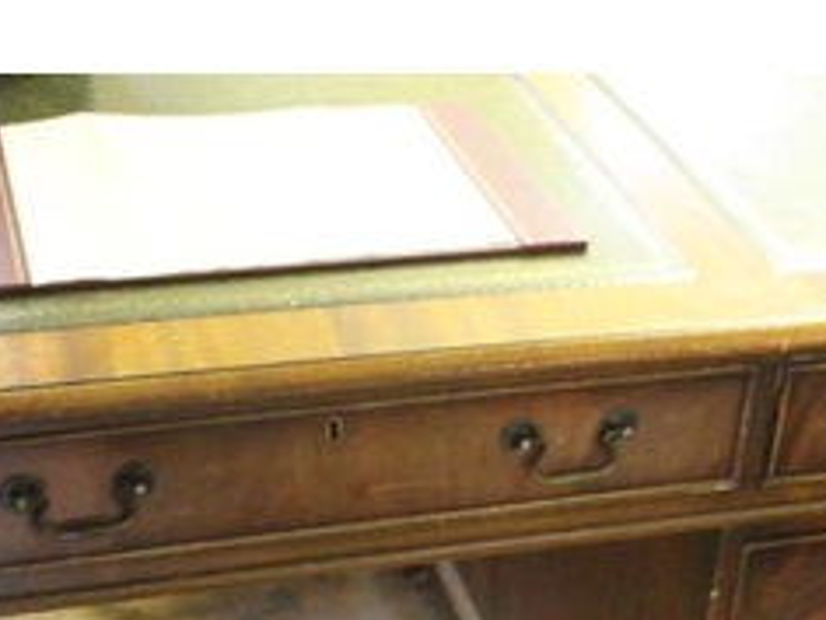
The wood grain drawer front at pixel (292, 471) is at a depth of 5.4 feet.
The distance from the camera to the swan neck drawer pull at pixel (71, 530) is 5.3 feet.
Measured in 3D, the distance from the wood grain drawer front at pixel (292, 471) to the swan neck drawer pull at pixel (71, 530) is 0.5 feet.
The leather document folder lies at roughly 5.7 feet from the camera.
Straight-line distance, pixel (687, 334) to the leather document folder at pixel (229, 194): 1.2 feet.
